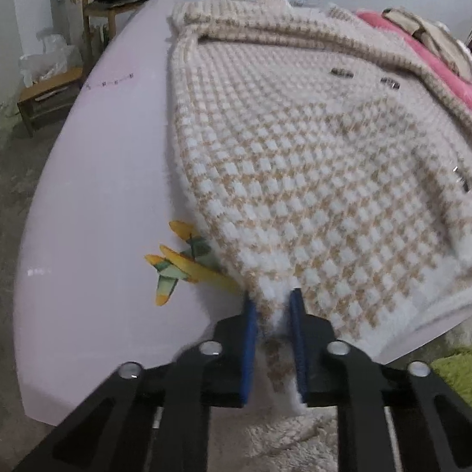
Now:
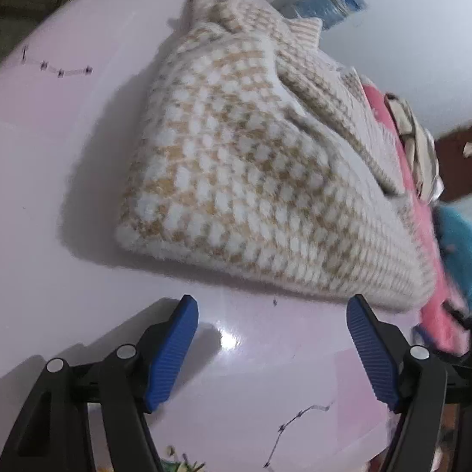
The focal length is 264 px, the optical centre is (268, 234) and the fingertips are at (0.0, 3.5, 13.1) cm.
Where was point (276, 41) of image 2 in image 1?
[243, 13]
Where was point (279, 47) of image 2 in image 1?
[249, 15]
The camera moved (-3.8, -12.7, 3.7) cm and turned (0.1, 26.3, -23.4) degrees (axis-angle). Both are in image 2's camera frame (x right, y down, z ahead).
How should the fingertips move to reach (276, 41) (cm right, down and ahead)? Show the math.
Match in image 1: (243, 13)
Lens distortion: too large to triangulate
Depth by eye ≈ 23.0 cm
Right of the camera ≈ 0.8 cm
Down from the camera ≈ -21.0 cm
From the fingertips = (right, down, depth) − fingertips = (0.8, -21.0, 23.0) − (0.0, 3.5, 13.1) = (0.8, -24.5, 9.9) cm
Is that point where the fingertips would close? no
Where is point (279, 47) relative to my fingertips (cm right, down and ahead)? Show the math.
Match in image 1: (249, 15)
Lens distortion: too large to triangulate
Depth by eye ≈ 23.1 cm
Right of the camera ≈ 1.2 cm
Down from the camera ≈ -20.1 cm
From the fingertips = (right, down, depth) − fingertips = (1.2, -20.1, 23.1) − (0.0, 3.5, 13.1) = (1.2, -23.6, 10.0) cm
Is that point where the fingertips would close? no
